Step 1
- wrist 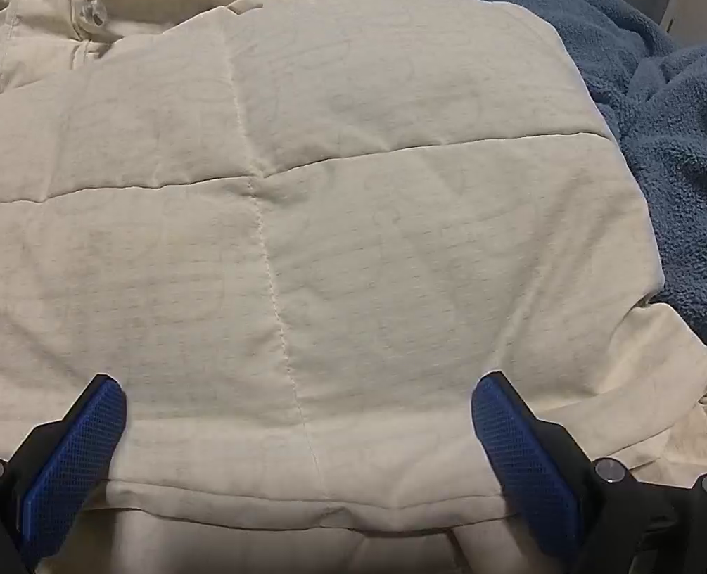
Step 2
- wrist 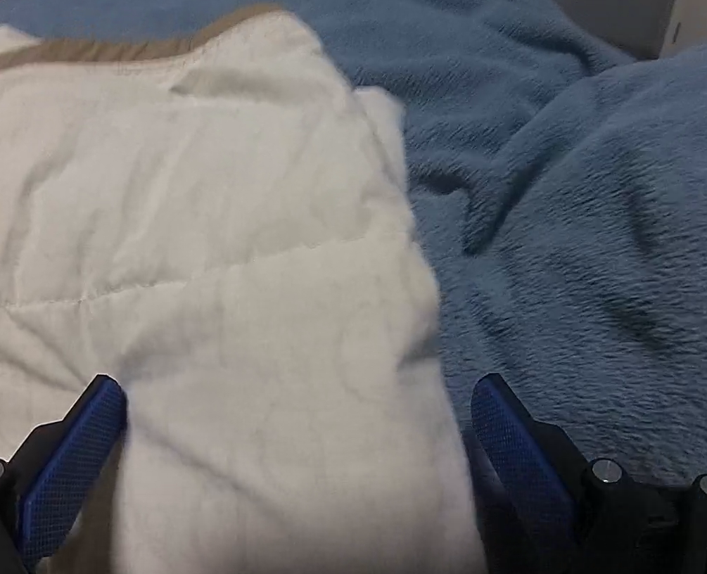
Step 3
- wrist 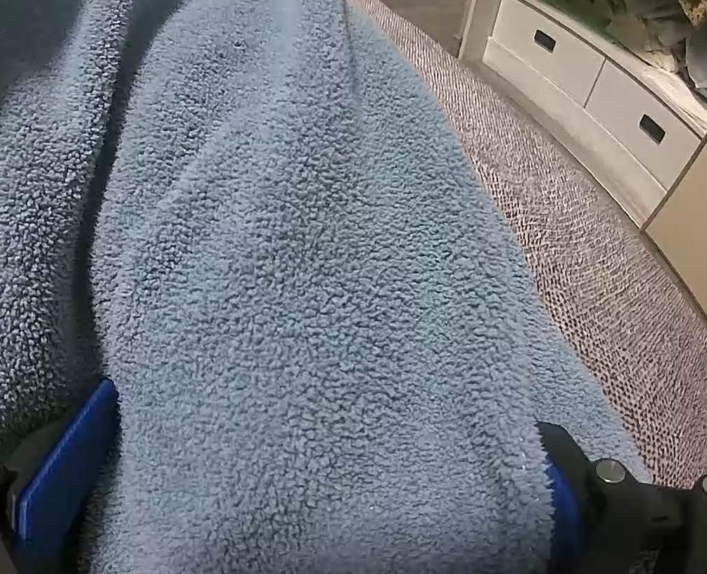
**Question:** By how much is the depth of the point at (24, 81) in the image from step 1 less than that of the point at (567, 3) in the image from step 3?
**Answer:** 31.7 in

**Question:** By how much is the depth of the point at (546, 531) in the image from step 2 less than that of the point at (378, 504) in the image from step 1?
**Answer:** 0.9 in

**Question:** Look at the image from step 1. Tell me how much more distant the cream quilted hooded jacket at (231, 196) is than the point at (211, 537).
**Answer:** 1.4 in

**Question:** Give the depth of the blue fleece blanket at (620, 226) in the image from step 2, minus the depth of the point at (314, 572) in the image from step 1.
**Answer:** 1.2 in

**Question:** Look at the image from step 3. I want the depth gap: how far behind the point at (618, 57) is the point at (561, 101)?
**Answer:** 9.2 in

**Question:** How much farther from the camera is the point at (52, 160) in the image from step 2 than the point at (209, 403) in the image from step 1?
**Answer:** 1.6 in

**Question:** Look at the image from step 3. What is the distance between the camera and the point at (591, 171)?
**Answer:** 43.9 in

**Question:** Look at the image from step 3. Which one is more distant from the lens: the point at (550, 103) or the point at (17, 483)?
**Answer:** the point at (550, 103)

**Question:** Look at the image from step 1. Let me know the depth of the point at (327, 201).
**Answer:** 4.7 in

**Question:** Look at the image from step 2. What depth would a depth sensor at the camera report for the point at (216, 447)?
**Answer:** 3.7 in

